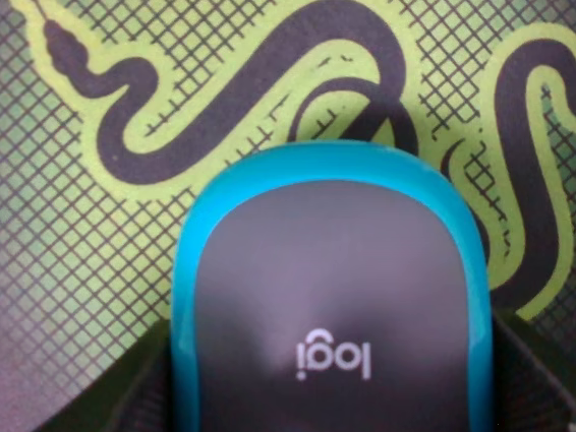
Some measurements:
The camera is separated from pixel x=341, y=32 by 0.14 m.
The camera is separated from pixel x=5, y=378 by 0.15 m.
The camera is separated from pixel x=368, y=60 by 0.14 m.
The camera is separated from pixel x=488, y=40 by 0.14 m.
